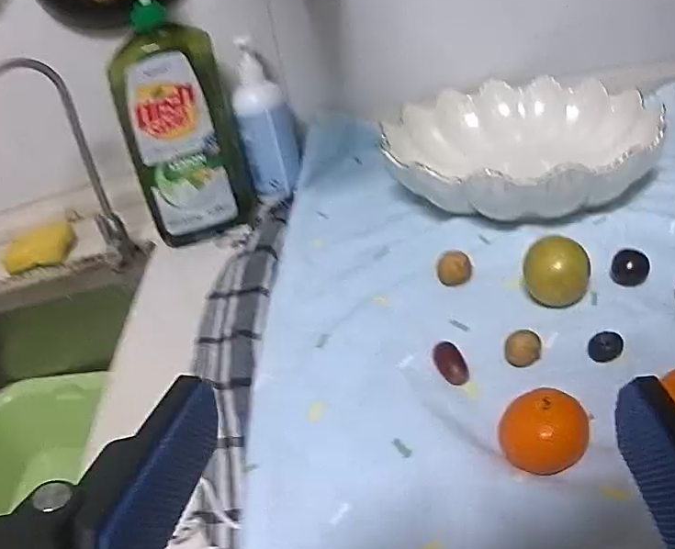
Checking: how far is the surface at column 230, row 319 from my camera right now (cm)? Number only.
46
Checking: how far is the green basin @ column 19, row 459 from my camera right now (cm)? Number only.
62
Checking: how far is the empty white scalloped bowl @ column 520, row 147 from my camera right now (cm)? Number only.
61
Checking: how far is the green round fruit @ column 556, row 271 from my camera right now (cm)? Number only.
36
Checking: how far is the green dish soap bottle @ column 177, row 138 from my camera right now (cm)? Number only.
53
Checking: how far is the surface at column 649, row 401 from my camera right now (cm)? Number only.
10
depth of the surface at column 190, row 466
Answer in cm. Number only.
10
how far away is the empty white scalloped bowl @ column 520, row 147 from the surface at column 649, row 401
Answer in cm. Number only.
56
